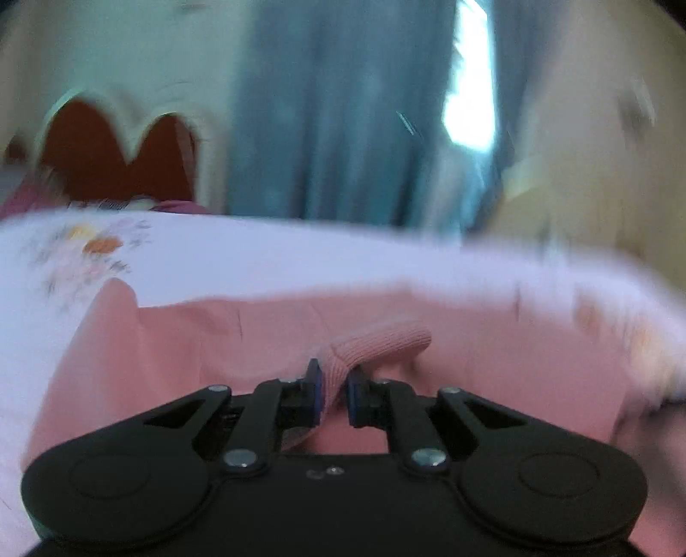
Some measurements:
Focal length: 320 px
Prompt: Range to pixel [540, 142]?
(1) 0.68 meters (2) 2.38 meters (3) 0.36 meters (4) 1.27 meters
Response: (4)

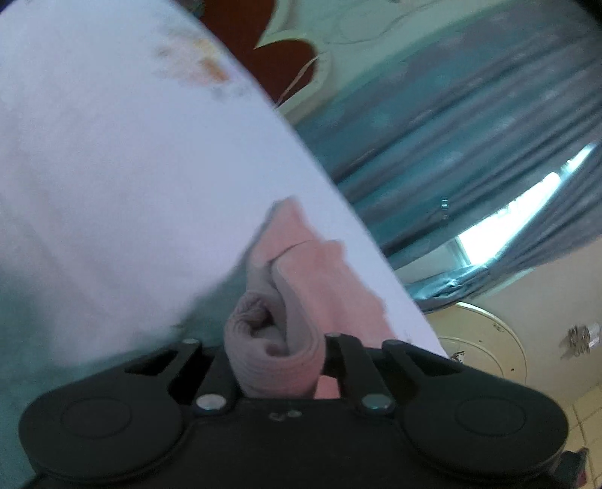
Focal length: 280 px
Prompt: Range to pixel [315, 38]?
(1) 1.12 meters (2) 0.56 meters (3) 2.26 meters (4) 0.28 meters
Response: (1)

